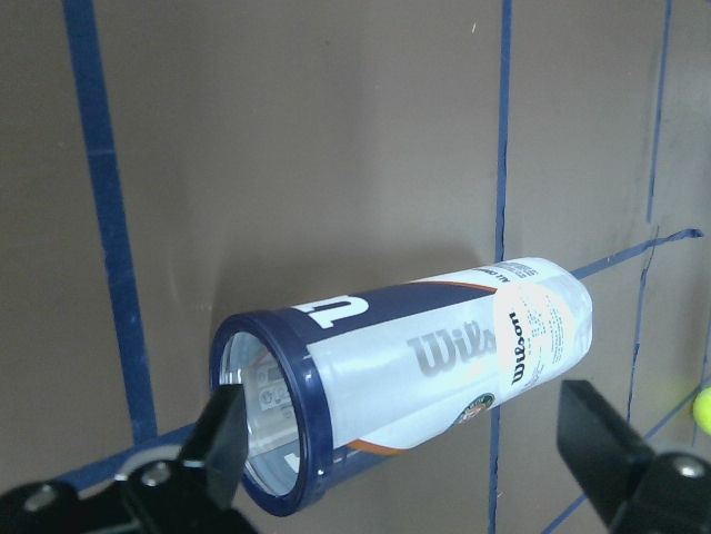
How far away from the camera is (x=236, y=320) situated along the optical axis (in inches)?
8.02

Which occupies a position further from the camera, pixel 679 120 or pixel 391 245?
pixel 679 120

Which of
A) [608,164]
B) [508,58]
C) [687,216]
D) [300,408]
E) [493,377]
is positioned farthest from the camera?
[687,216]

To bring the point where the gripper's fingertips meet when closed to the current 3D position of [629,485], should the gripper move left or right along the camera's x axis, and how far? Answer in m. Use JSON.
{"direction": "right", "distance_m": 0.043}

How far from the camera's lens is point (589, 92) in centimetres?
39.4

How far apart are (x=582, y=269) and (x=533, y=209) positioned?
0.098 meters

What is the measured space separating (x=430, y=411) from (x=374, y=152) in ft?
0.431

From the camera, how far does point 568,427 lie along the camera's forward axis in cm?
13.8

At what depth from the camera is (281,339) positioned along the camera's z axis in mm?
185

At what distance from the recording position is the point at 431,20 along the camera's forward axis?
0.911ft

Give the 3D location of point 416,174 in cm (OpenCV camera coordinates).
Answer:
(2.9, -5.1, 29.0)

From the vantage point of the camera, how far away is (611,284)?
1.564 feet

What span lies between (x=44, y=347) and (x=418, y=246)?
7.47 inches

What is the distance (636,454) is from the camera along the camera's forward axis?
0.107 m

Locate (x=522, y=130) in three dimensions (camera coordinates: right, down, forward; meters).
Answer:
(0.105, -0.090, 0.347)

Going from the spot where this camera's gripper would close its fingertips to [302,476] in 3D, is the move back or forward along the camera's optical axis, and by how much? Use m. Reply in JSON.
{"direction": "forward", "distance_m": 0.019}

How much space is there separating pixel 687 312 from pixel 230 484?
2.143 ft

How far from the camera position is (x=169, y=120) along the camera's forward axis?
0.199 m

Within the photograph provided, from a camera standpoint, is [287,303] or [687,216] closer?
[287,303]

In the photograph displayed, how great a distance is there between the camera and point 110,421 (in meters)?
0.204

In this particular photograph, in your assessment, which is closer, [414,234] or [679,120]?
[414,234]

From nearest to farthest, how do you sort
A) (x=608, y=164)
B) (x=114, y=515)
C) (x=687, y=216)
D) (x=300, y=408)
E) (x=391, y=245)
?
(x=114, y=515) → (x=300, y=408) → (x=391, y=245) → (x=608, y=164) → (x=687, y=216)

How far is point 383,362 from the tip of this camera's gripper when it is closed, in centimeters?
4.0

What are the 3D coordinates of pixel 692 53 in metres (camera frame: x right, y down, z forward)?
(0.321, -0.207, 0.507)

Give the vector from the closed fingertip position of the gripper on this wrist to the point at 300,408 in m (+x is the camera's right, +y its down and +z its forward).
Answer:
(-0.033, 0.010, 0.016)

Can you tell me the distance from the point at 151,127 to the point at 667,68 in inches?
18.55

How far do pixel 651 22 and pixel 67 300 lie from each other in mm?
485
